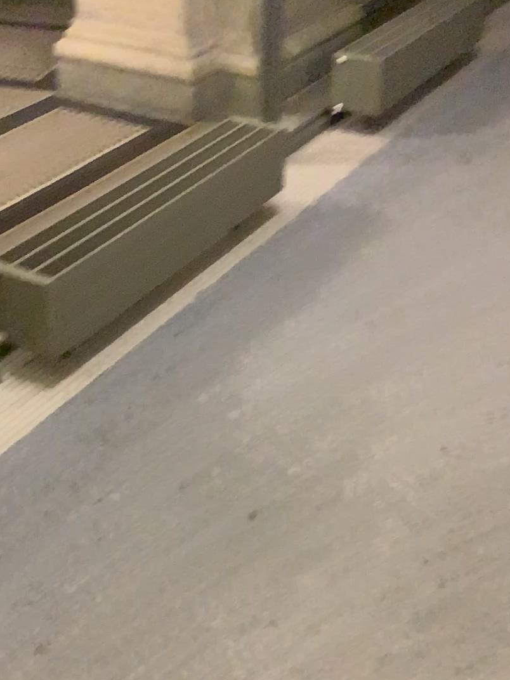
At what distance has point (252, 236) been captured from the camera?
10.1ft

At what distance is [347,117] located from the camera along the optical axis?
3.86m

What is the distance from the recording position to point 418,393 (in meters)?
2.43

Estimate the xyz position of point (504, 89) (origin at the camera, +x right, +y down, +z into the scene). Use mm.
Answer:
(1051, -1056, 4338)

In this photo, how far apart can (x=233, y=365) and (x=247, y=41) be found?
6.93 feet

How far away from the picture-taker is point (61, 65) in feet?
14.3

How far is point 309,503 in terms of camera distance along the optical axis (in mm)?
2091

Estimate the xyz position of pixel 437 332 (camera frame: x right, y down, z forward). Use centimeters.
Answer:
(48, -2, 266)

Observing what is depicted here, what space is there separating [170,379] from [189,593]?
0.70m

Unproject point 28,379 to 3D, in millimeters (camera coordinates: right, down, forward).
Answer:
(-552, 96, 2443)

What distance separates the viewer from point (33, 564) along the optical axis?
1921 millimetres

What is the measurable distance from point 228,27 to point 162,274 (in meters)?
1.84

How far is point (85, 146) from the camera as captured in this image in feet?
12.4

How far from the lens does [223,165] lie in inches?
113

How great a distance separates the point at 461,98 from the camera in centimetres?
421
